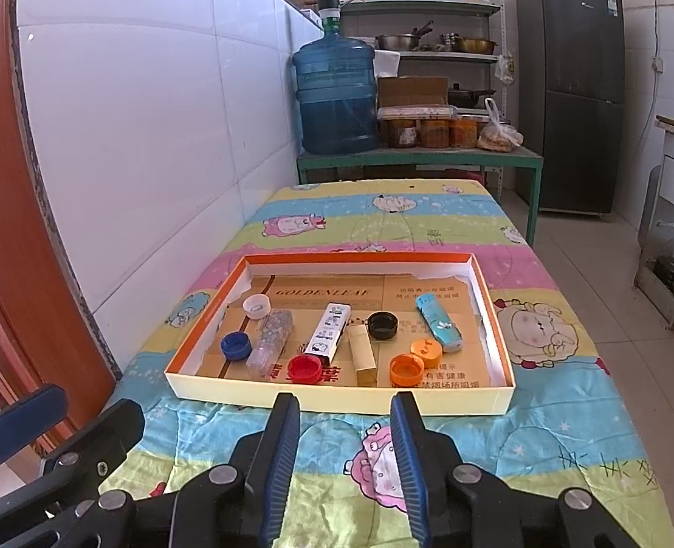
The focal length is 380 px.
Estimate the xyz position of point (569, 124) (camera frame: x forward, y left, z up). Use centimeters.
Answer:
(172.7, -131.9, 89.3)

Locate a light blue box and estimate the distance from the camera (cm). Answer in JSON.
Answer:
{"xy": [438, 322], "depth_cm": 36.5}

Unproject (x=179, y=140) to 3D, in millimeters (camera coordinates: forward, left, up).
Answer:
(488, 229, 199)

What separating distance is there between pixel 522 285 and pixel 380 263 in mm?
187

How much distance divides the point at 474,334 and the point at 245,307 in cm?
25.0

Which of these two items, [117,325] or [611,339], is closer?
[117,325]

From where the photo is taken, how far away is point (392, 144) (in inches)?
47.41

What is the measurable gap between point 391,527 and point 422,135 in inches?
46.77

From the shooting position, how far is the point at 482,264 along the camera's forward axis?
1.619 ft

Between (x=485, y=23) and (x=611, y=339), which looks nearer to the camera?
(x=611, y=339)

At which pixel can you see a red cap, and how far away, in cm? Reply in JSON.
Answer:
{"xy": [306, 367], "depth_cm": 33.7}

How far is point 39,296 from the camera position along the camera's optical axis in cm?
25.6

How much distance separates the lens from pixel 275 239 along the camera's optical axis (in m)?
0.62

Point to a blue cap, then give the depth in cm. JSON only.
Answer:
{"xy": [237, 346], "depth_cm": 36.7}

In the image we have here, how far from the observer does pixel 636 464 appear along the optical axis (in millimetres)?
195

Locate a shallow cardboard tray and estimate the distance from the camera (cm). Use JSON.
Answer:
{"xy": [341, 402], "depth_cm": 28.3}

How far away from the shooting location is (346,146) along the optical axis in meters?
1.17

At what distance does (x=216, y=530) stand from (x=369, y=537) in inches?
7.37

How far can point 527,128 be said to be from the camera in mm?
1929

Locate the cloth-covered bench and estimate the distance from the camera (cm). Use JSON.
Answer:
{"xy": [352, 519], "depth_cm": 20.9}

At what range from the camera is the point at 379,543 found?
191 millimetres

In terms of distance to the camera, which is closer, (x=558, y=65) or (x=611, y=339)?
(x=611, y=339)

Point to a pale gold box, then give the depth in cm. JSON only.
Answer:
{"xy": [362, 354], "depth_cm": 32.5}
